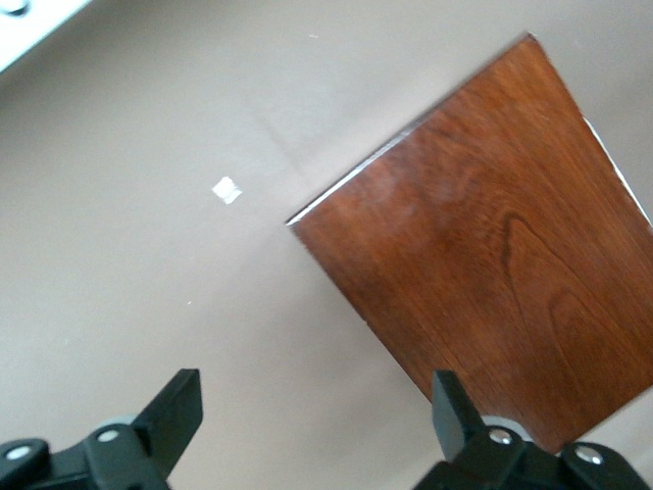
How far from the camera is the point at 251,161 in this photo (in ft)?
1.74

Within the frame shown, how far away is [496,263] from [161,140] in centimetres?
43.5

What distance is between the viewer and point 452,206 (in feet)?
1.12

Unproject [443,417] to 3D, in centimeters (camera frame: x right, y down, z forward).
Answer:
(4.0, 5.8, 13.7)

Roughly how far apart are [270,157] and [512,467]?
1.592 ft

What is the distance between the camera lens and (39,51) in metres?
0.49

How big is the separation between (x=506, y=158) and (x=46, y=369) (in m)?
0.65

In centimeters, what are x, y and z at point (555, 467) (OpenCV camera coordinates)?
(5.7, 5.5, 10.0)

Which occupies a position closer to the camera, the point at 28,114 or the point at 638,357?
the point at 638,357

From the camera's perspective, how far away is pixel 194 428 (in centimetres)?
14.4

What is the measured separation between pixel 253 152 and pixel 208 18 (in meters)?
0.17

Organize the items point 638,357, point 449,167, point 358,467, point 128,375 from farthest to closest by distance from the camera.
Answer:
point 358,467
point 128,375
point 638,357
point 449,167

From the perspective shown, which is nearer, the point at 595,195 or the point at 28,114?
the point at 595,195

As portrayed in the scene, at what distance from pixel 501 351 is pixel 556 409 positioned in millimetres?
85

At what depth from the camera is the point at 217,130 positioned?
0.52 metres

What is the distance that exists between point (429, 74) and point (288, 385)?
0.48 meters

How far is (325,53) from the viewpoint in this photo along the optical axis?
1.681ft

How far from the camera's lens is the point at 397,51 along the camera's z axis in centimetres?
51.6

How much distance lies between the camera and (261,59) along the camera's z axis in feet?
1.67

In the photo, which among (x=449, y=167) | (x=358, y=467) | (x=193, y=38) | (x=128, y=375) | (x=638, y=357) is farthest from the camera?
(x=358, y=467)

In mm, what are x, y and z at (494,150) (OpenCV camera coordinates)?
(140, -84, 334)

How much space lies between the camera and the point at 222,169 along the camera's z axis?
1.734 feet

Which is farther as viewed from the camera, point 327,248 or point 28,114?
point 28,114
